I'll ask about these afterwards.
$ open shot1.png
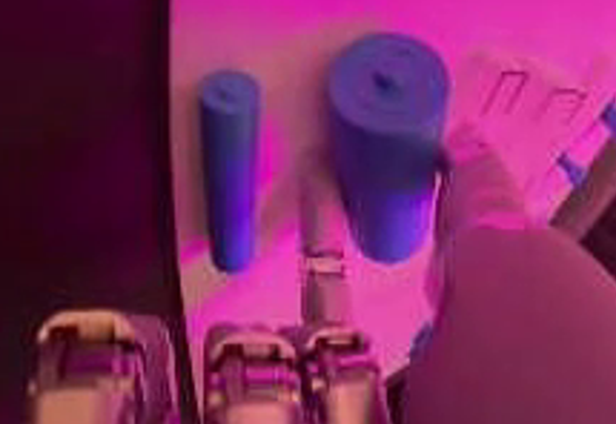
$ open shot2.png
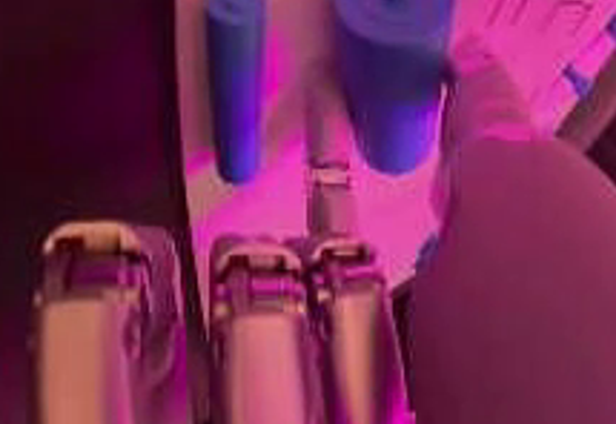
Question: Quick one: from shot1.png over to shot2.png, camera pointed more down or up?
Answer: down

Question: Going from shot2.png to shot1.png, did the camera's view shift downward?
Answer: no

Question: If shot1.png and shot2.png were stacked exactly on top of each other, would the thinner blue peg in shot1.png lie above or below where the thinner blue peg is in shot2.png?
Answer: below

